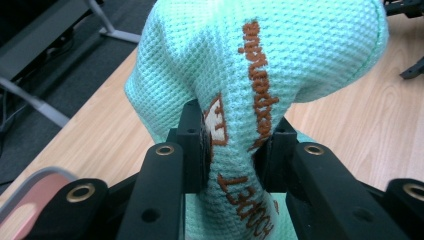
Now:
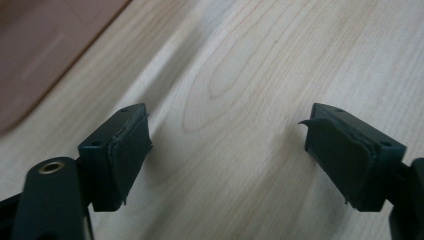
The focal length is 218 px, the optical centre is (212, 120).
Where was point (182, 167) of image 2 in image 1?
out of view
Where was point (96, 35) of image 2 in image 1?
out of view
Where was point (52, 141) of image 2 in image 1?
out of view
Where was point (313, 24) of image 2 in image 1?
out of view
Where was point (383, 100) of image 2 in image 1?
out of view
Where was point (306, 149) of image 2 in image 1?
out of view
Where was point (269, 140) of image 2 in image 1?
out of view
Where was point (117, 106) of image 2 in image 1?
out of view
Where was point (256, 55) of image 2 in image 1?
out of view
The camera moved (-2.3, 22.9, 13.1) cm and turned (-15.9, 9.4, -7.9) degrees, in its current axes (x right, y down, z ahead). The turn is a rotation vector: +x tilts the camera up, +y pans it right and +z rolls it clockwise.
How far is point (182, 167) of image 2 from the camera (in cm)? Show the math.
In image 1: out of view, so can't triangulate
Estimated depth ≈ 10.2 cm
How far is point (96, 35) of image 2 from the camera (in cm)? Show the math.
In image 1: out of view, so can't triangulate
Estimated depth ≈ 11.6 cm
